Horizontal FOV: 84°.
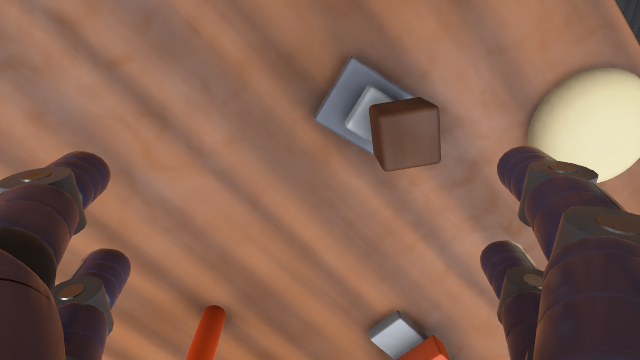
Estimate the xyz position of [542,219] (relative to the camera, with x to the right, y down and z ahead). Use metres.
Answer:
(0.061, 0.011, 0.098)

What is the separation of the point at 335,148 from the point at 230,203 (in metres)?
0.091

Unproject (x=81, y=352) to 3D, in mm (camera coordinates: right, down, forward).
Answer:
(-71, 51, 106)

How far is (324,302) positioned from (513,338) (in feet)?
0.695

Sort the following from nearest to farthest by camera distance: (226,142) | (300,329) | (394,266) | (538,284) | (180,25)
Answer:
(538,284) < (180,25) < (226,142) < (394,266) < (300,329)

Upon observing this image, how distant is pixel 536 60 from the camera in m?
0.241

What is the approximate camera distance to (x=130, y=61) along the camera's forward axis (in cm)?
23.3

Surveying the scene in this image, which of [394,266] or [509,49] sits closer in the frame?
[509,49]

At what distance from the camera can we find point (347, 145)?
259mm

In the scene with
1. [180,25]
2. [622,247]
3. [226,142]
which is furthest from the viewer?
[226,142]

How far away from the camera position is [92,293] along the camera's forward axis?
0.127 meters

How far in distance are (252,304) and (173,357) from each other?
0.097 m

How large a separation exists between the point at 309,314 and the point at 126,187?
18.3 centimetres

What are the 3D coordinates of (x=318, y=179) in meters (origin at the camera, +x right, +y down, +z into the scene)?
(-0.001, 0.000, 0.268)

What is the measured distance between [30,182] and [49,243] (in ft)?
0.103

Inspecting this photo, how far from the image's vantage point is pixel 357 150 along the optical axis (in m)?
0.260

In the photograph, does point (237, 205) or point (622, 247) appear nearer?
point (622, 247)

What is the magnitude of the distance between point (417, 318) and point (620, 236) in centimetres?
27.2

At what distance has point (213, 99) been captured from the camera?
24.3cm

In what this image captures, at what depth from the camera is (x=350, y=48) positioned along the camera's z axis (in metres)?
0.234

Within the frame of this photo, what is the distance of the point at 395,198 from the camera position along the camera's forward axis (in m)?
0.276

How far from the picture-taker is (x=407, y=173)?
0.881 feet

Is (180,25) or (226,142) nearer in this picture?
(180,25)
